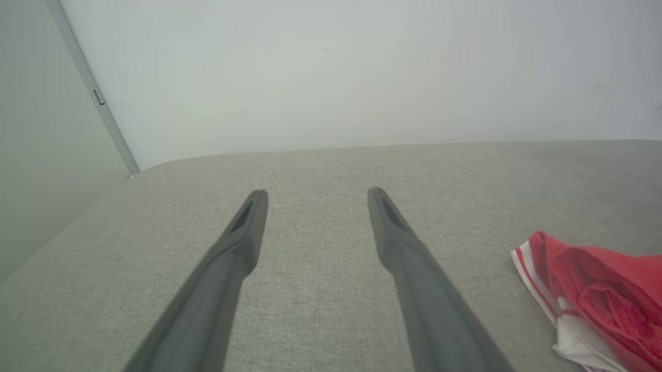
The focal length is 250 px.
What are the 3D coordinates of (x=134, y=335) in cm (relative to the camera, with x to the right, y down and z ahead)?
(-15.6, 12.5, 19.2)

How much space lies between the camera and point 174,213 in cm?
32.4

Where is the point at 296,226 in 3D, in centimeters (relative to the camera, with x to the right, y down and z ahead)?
(-3.9, 5.4, 28.2)

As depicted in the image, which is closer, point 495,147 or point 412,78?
point 495,147

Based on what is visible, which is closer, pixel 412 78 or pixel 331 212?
pixel 331 212

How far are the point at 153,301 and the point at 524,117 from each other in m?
0.79

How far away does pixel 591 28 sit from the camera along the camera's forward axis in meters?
0.51

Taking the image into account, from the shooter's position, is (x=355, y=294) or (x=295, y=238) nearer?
(x=355, y=294)

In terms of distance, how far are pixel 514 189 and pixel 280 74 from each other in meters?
0.51

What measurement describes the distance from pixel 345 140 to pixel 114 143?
61.4 cm

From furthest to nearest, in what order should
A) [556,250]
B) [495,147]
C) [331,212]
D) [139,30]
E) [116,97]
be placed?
[116,97] > [139,30] > [495,147] > [331,212] > [556,250]

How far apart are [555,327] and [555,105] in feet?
2.06

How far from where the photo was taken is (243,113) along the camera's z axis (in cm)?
63.1

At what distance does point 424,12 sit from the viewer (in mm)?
509

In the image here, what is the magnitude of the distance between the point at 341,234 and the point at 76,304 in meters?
0.26

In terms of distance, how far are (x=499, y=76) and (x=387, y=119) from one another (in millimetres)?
266

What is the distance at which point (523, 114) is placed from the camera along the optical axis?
605mm

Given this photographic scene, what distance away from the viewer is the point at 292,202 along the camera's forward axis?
321mm

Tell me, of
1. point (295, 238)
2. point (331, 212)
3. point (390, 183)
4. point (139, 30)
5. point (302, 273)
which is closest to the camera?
point (302, 273)

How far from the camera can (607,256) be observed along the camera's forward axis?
14.9cm

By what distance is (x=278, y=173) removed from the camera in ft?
1.29

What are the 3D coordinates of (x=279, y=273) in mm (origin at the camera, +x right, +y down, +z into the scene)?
(-47, 87, 231)

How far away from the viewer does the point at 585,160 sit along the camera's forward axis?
37.2cm
